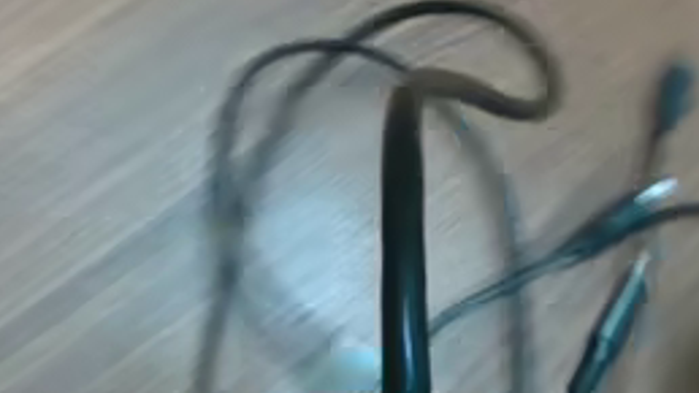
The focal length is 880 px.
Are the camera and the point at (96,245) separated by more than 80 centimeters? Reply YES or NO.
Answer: NO.
